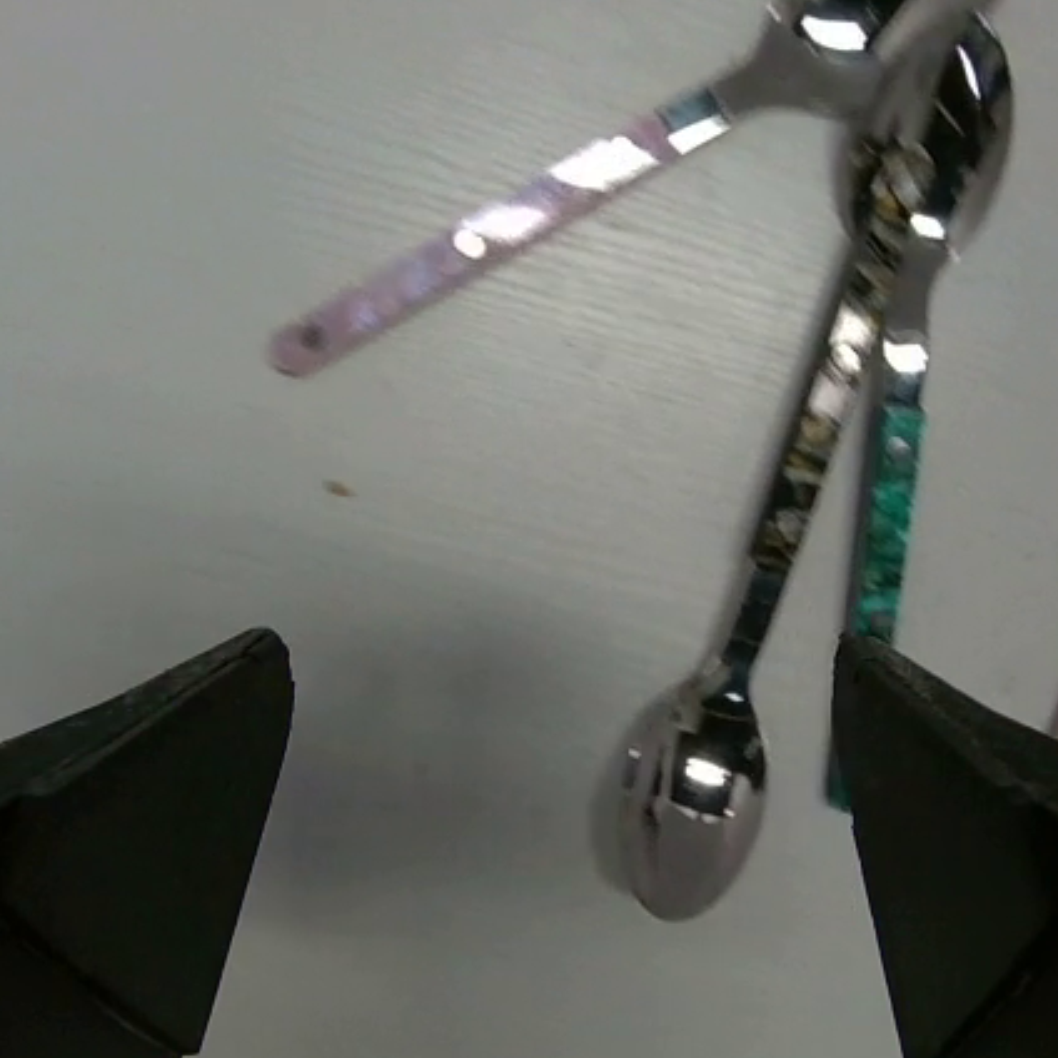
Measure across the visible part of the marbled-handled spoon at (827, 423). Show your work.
Actual size: about 24.1 cm
Edge pixels: (649, 910), (976, 17)
Size in the image = sqrt((976 - 649)^2 + (910 - 17)^2) = 951 px
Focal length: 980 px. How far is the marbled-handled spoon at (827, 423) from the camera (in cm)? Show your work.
Depth = focal length * actual size / size in the image = 980 * 24.1 / 951 = 24.8 cm
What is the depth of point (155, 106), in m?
0.242
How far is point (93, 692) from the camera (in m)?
0.259
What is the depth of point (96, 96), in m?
0.241
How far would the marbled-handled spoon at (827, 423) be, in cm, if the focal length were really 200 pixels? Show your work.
Depth = focal length * actual size / size in the image = 200 * 24.1 / 951 = 5.1 cm
